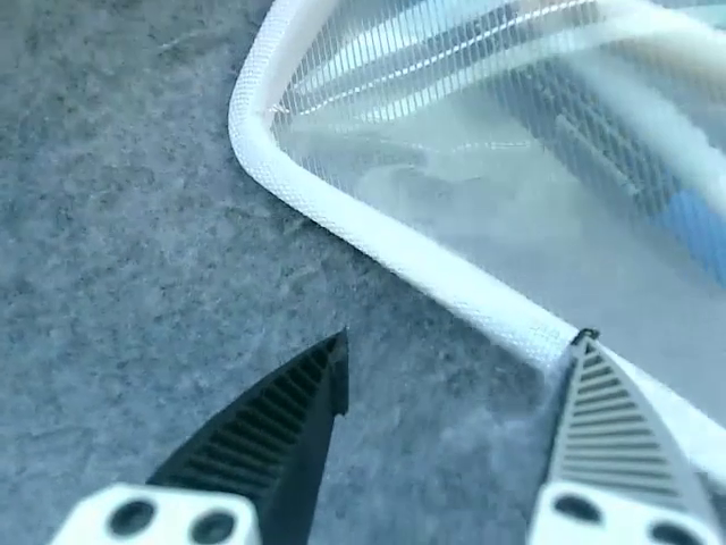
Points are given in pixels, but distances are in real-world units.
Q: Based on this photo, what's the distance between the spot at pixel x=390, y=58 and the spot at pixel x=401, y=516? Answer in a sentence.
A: The actual distance between the spot at pixel x=390, y=58 and the spot at pixel x=401, y=516 is close to 148 mm.
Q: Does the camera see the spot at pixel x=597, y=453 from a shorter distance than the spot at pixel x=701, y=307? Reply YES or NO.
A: YES.
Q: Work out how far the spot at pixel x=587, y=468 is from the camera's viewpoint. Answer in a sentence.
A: The distance from the camera to the spot at pixel x=587, y=468 is 81 mm.
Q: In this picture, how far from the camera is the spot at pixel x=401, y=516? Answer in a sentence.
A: The distance from the camera to the spot at pixel x=401, y=516 is 167 mm.
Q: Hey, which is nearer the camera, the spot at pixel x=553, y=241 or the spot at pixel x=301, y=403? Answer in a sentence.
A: Weighing the spot at pixel x=553, y=241 against the spot at pixel x=301, y=403 for camera distance, the nearer is the spot at pixel x=301, y=403.
